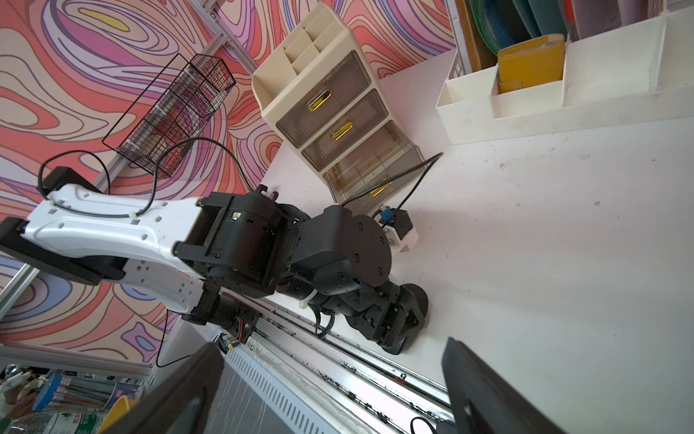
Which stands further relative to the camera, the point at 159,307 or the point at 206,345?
the point at 159,307

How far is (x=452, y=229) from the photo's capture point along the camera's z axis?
1.327ft

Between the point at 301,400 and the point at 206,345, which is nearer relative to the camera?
the point at 206,345

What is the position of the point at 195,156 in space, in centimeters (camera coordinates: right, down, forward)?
(-47.4, -18.8, 82.8)

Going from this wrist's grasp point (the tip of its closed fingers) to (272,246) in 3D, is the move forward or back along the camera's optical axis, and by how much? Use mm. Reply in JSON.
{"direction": "forward", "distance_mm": 137}

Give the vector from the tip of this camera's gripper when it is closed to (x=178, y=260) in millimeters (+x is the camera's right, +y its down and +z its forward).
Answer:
(-141, -13, 122)

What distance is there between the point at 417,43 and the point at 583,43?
442 millimetres

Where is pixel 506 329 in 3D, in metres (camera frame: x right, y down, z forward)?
(0.211, 0.130, 0.299)

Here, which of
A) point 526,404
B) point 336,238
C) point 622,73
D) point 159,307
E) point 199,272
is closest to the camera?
point 526,404

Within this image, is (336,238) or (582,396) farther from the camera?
(582,396)

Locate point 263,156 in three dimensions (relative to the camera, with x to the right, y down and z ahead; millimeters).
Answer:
(-296, -232, 1007)

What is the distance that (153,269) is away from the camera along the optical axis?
0.430 m

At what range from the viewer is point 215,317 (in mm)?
566

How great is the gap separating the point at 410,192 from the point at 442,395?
31.4cm

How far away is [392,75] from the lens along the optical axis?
763mm

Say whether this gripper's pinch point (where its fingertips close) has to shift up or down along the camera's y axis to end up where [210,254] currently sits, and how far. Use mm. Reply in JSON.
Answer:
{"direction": "up", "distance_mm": 20}

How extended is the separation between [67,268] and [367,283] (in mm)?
379

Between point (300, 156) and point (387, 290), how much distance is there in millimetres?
337

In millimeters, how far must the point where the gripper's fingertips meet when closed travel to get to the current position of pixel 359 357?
339

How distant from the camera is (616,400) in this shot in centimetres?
22.8

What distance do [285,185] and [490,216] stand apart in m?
0.602

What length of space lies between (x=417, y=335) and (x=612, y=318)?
20.7 centimetres

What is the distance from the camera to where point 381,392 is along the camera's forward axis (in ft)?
1.127

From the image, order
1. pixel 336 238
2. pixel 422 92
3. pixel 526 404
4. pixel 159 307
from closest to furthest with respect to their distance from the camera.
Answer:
pixel 526 404 < pixel 336 238 < pixel 422 92 < pixel 159 307

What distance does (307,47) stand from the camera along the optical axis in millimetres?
465

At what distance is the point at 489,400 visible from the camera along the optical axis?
0.212 ft

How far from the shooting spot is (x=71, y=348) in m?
0.621
